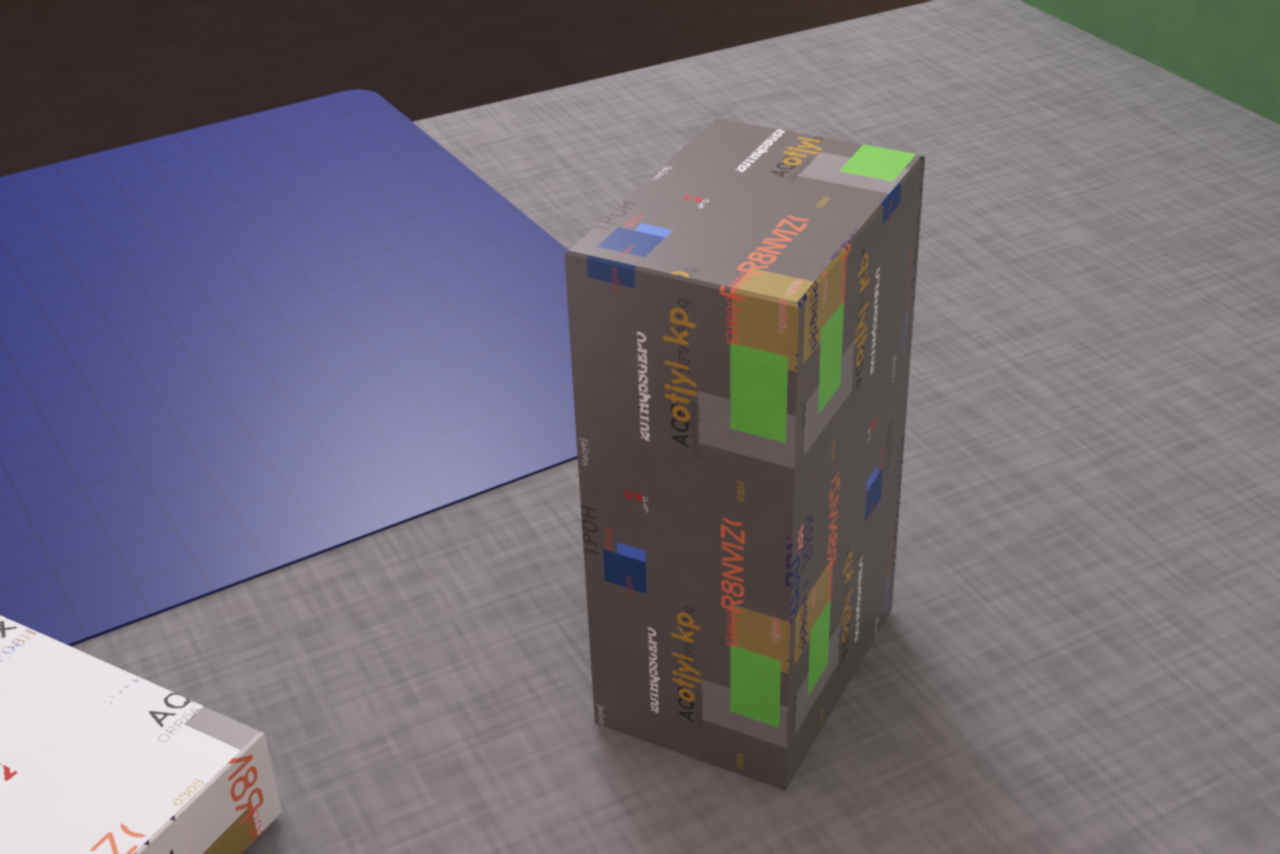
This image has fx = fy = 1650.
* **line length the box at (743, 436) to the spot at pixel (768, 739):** 0.10 metres.
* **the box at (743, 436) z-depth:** 0.41 metres.
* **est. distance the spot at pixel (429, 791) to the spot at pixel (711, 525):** 0.12 metres.
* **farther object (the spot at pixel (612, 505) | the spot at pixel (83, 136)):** The spot at pixel (83, 136).
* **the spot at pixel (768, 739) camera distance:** 0.46 metres.
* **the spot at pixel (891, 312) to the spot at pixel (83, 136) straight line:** 2.09 metres.
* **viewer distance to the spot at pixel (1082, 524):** 0.57 metres.
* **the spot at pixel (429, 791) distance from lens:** 0.48 metres.
